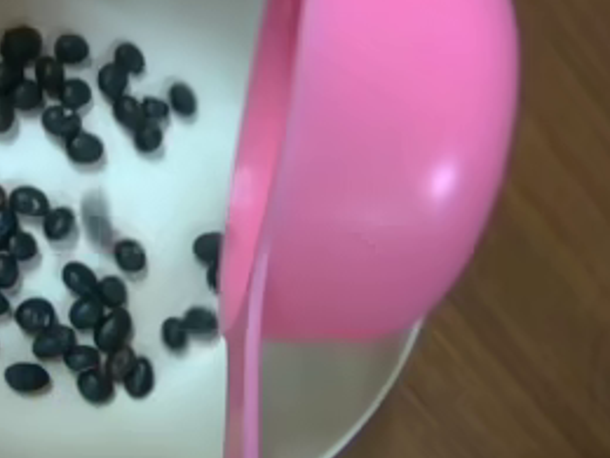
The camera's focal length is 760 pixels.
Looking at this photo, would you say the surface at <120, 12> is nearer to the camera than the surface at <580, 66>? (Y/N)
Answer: Y
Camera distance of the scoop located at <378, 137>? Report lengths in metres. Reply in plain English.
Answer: From the viewpoint of this photo, the scoop located at <378, 137> is 0.105 m away.
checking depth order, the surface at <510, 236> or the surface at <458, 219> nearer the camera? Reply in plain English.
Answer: In the comparison between the surface at <510, 236> and the surface at <458, 219>, the closer to the camera is the surface at <458, 219>.
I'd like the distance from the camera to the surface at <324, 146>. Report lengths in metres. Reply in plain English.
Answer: From where the picture was taken, the surface at <324, 146> is about 0.104 m away.
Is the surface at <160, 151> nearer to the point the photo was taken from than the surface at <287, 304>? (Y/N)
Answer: N
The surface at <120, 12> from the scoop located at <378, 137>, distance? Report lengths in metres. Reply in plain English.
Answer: Going straight from the surface at <120, 12> to the scoop located at <378, 137> covers 0.146 m.
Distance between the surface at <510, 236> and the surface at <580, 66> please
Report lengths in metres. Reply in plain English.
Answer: The surface at <510, 236> and the surface at <580, 66> are 0.096 m apart.
